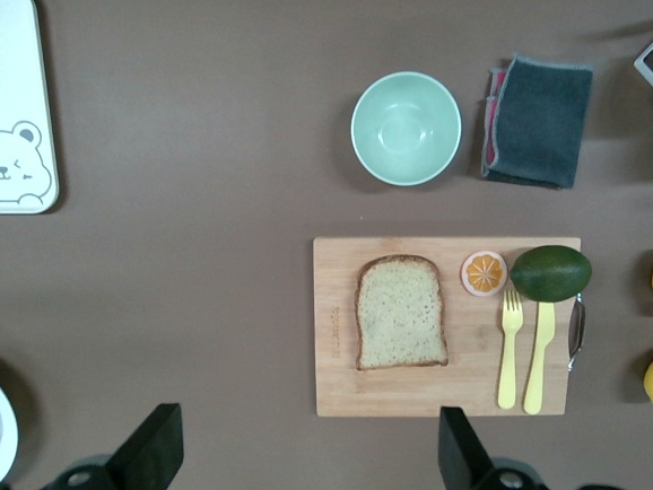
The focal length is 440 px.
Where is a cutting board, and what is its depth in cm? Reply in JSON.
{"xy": [347, 391], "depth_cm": 57.6}
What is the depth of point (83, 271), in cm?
56.7
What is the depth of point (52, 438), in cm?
60.8
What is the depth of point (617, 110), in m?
0.522
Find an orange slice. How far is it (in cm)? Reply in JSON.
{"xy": [482, 273], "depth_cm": 54.1}
